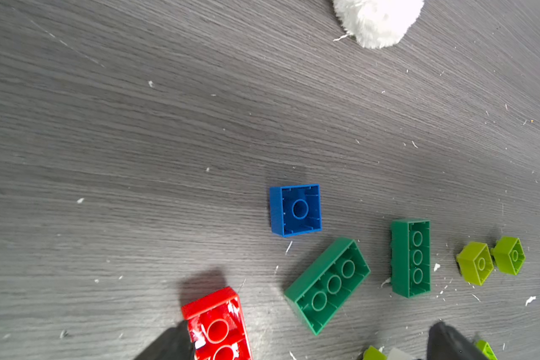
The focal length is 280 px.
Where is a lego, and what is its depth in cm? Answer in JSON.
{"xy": [326, 283], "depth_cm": 20.7}
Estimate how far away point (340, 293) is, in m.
0.217
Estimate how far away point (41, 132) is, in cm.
14.3
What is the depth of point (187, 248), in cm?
17.8
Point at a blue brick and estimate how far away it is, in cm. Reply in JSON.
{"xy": [292, 201], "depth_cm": 19.4}
